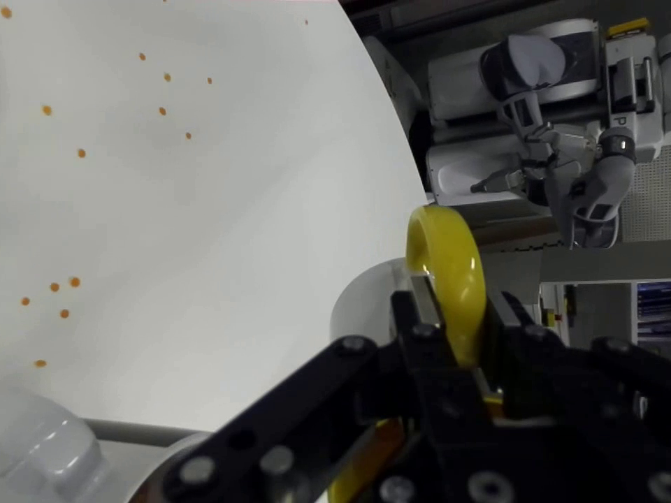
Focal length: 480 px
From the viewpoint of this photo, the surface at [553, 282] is 223 centimetres away.
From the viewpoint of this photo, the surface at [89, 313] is 26 centimetres away.
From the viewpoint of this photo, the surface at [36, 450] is 15 centimetres away.
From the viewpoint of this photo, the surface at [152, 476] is 17 centimetres away.
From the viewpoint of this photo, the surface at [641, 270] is 211 centimetres away.
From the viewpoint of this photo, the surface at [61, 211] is 25 centimetres away.
